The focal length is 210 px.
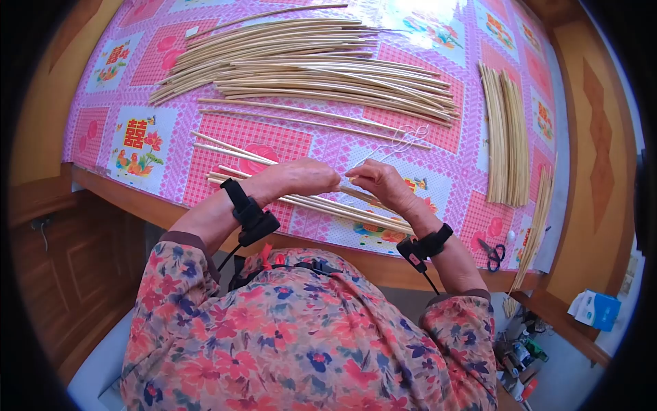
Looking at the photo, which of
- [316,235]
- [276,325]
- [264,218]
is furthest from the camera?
[316,235]

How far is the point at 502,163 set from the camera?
0.518m

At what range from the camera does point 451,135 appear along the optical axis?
49.0cm

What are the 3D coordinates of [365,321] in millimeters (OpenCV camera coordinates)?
(41, 132, 207)

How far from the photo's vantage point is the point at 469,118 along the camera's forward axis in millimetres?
492

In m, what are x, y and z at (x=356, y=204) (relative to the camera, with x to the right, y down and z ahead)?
(0.065, 0.001, 0.496)

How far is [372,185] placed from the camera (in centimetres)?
36.5

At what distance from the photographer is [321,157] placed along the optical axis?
470 millimetres

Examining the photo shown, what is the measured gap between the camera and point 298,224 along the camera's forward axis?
0.484 m

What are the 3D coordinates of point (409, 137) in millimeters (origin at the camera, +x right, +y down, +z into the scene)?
(200, -163, 480)

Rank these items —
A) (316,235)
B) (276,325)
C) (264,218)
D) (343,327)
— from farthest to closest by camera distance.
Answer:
1. (316,235)
2. (264,218)
3. (343,327)
4. (276,325)

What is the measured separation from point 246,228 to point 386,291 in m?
1.727

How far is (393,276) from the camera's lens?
0.524 metres

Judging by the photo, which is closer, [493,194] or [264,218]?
[264,218]

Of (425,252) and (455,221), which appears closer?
(425,252)

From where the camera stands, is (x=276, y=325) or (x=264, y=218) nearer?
(x=276, y=325)

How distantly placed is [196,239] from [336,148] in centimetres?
34.9

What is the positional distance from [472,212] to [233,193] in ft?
2.081

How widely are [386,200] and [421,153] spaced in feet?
0.764

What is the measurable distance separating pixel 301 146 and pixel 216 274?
1.058 ft

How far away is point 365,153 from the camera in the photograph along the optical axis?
1.569 feet

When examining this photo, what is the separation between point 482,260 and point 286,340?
695 mm

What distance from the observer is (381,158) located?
483 millimetres
